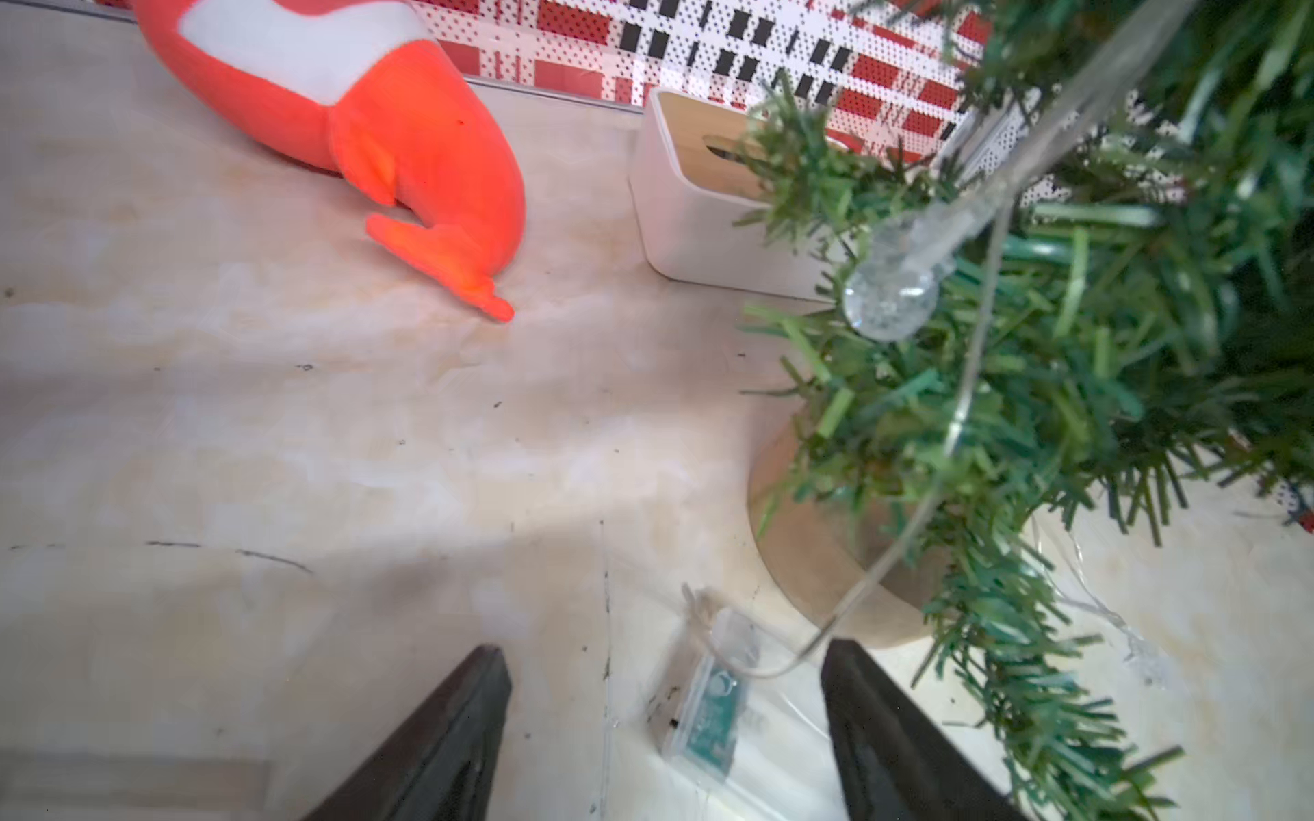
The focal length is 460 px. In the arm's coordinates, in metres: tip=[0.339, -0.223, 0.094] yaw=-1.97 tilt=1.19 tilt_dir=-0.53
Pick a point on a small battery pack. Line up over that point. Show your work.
Small battery pack: at (705, 711)
Going straight down, the gripper lands at: (587, 727)
Gap right in the picture ≈ 0.041 m
Gap up in the picture ≈ 0.005 m
Picture right, in the arm's axes = (cos(yaw), sin(yaw)) = (cos(-1.97), sin(-1.97)) = (-0.389, -0.921)
Picture up, in the arm's axes = (-sin(yaw), cos(yaw)) = (0.921, -0.389)
Move = gap right × picture right + gap up × picture up = 0.041 × (-0.389, -0.921) + 0.005 × (0.921, -0.389) = (-0.011, -0.040) m
New position = tip + move = (0.339, -0.223) + (-0.011, -0.040) = (0.328, -0.263) m
Distance to move = √((-0.011)² + (-0.040)²) = 0.041 m
Lined up to begin with (within 0.02 m)? 0.041 ≥ 0.02, so no
